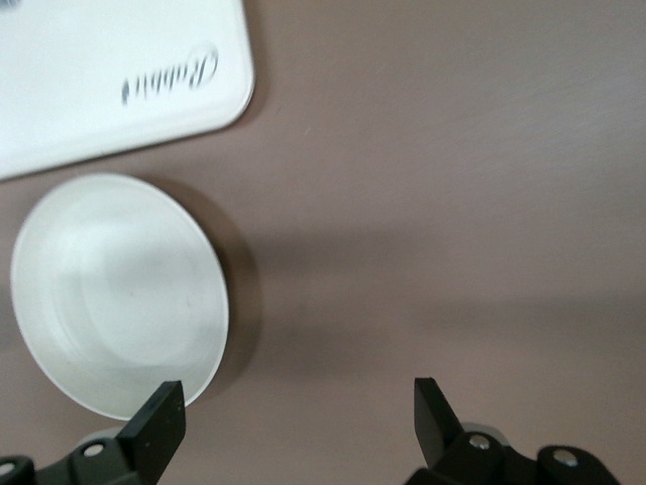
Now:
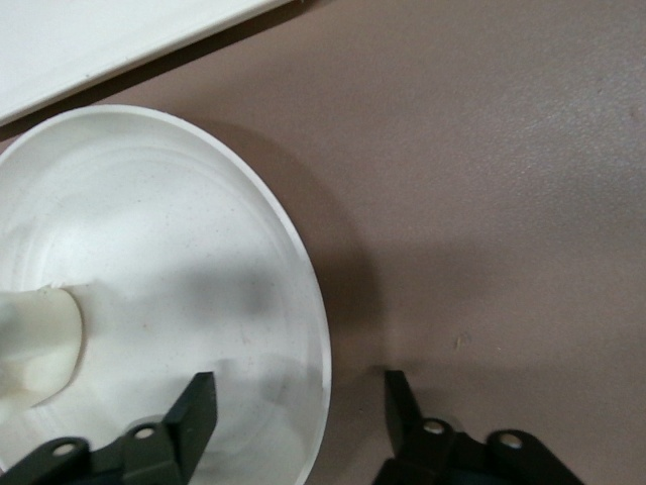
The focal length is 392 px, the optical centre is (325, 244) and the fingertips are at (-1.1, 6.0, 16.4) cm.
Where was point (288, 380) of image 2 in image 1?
[211, 326]
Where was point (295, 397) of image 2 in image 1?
[214, 335]
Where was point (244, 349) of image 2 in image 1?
[188, 309]
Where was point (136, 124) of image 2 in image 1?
[118, 184]
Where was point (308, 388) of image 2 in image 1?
[220, 330]
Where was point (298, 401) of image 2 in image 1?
[215, 337]
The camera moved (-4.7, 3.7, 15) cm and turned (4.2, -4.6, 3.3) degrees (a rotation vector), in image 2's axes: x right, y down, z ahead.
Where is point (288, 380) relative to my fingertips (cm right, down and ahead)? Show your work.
Same point in image 1: (211, 326)
Lens distortion: small
Corrected for the turn = (211, 326) rotated by (-4.2, 4.6, -3.3) degrees = (248, 360)
Shift in x = 248 − 288 = -40 px
Pixels from centre = 248 − 325 = -77 px
Depth = (focal length × move right − pixels from centre × move ahead) / shift = (392 × (-4.7) − (-77) × 15) / (-40) = (-1842.4 − (-1155)) / (-40) = -687.4 / (-40) = 17.2 cm
Right of the camera = (x − centre x) × depth / focal length = (288 − 325) × 17.2 / 392 = -1.6 cm
Down from the camera = (y − centre y) × depth / focal length = (380 − 244) × 17.2 / 392 = 6.0 cm
From the fingertips = (right, down, depth) − fingertips = (-1.6, 6.0, 17.2) − (-1.1, 6.0, 16.4) = (-0.5, 0.0, 0.8) cm
Would the fingertips close on that exact spot? maybe
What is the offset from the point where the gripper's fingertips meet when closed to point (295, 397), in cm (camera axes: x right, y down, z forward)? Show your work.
Same point in image 1: (214, 335)
Lens distortion: small
Corrected for the turn = (214, 335) rotated by (-4.2, 4.6, -3.3) degrees = (252, 369)
Shift in x = 252 − 295 = -43 px
Pixels from centre = 252 − 325 = -73 px
Depth = (focal length × move right − pixels from centre × move ahead) / shift = (392 × (-4.7) − (-73) × 15) / (-43) = (-1842.4 − (-1095)) / (-43) = -747.4 / (-43) = 17.4 cm
Right of the camera = (x − centre x) × depth / focal length = (295 − 325) × 17.4 / 392 = -1.3 cm
Down from the camera = (y − centre y) × depth / focal length = (397 − 244) × 17.4 / 392 = 6.8 cm
From the fingertips = (right, down, depth) − fingertips = (-1.3, 6.8, 17.4) − (-1.1, 6.0, 16.4) = (-0.2, 0.8, 1.0) cm
Would the fingertips close on that exact spot? maybe
